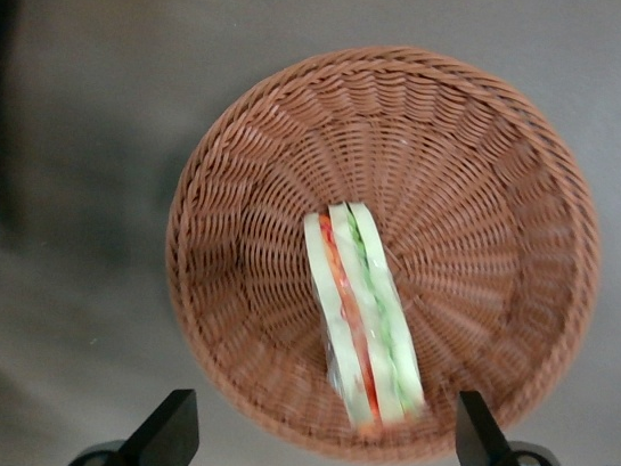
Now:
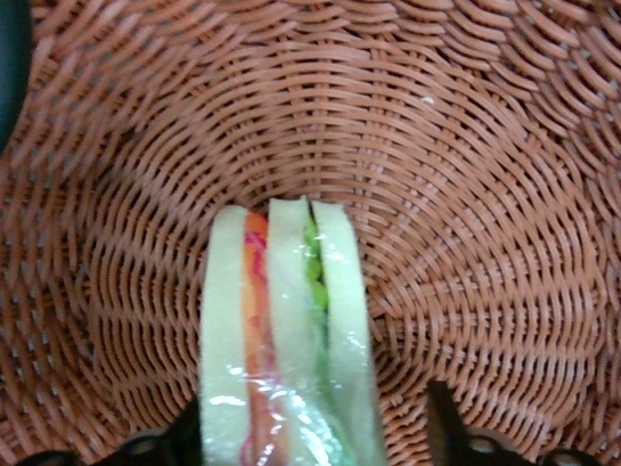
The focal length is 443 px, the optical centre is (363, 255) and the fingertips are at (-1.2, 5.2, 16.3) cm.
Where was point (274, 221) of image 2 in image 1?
[332, 217]
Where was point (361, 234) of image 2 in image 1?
[382, 214]
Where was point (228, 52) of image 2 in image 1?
[300, 137]
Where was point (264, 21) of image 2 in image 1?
[317, 119]
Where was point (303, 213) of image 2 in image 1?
[346, 210]
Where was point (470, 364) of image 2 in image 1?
[450, 272]
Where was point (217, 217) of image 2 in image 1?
[304, 220]
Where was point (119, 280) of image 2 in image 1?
[261, 263]
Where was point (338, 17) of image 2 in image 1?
[352, 110]
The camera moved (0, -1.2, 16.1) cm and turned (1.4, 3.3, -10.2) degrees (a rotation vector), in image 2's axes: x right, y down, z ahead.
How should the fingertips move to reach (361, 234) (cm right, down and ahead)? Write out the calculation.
Same point in image 1: (382, 214)
Lens distortion: small
Without the rotation = (382, 214) rotated by (-1.4, -3.3, 10.2) degrees = (363, 227)
Parallax in y = 227 - 234 = -7 px, too small to triangulate
Depth ~ 17.3 cm
Right of the camera = (x - centre x) * depth / focal length = (361 - 363) * 17.3 / 443 = -0.1 cm
Down from the camera = (y - centre y) * depth / focal length = (234 - 255) * 17.3 / 443 = -0.8 cm
Offset = (right, down, depth) - fingertips = (-0.1, -0.8, 17.3) - (-1.2, 5.2, 16.3) = (1.1, -6.0, 1.0) cm
Would closing now pinch that exact spot? no
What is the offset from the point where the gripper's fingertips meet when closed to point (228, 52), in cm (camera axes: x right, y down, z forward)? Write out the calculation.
Same point in image 1: (300, 137)
Lens distortion: small
Without the rotation = (300, 137) rotated by (-1.4, -3.3, 10.2) degrees = (295, 136)
Parallax in y = 136 - 52 = 84 px
Pixels from centre = 136 - 255 = -119 px
Depth = (focal length * move down - pixels from centre * move ahead) / parallax = (443 * (-1.2) - (-119) * 16.1) / 84 = (-531.6 - (-1915.9)) / 84 = 1384.3 / 84 = 16.5 cm
Right of the camera = (x - centre x) * depth / focal length = (228 - 363) * 16.5 / 443 = -5.0 cm
Down from the camera = (y - centre y) * depth / focal length = (52 - 255) * 16.5 / 443 = -7.6 cm
Offset = (right, down, depth) - fingertips = (-5.0, -7.6, 16.5) - (-1.2, 5.2, 16.3) = (-3.8, -12.8, 0.2) cm
Would closing now pinch that exact spot? no
